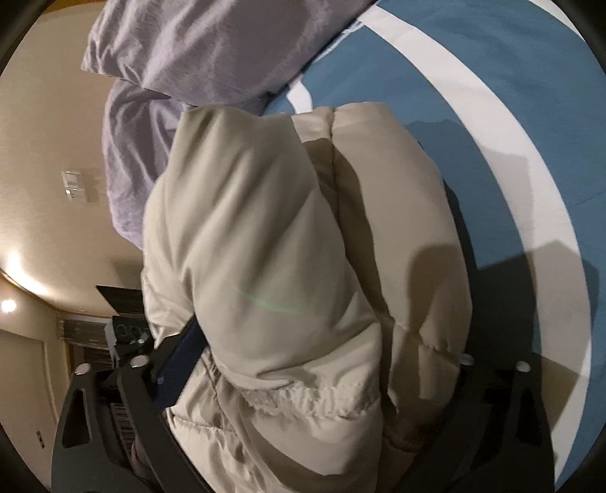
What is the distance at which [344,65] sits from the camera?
0.171 m

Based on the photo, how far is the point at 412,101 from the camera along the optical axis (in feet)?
0.382

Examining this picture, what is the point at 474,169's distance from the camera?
87mm

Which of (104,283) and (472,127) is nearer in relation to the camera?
(472,127)

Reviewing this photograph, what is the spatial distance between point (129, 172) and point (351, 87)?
46.2 cm

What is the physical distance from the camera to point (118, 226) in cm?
55.7

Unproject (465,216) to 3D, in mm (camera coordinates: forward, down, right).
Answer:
(92, -14, 79)

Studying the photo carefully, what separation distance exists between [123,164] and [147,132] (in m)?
0.093

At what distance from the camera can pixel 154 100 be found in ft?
0.984

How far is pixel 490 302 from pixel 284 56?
296 millimetres

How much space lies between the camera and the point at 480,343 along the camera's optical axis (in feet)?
0.255

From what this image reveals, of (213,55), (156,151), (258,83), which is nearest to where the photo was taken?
(213,55)

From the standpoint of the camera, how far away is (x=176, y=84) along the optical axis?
229 mm

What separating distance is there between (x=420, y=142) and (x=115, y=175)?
1.901 ft

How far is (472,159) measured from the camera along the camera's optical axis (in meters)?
0.088

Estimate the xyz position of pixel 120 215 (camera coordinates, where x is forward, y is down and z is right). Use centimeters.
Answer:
(51.4, -8.7, -51.8)

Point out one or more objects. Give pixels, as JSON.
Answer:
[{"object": "jacket", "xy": [273, 247]}]

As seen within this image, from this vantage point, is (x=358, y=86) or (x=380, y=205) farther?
(x=358, y=86)
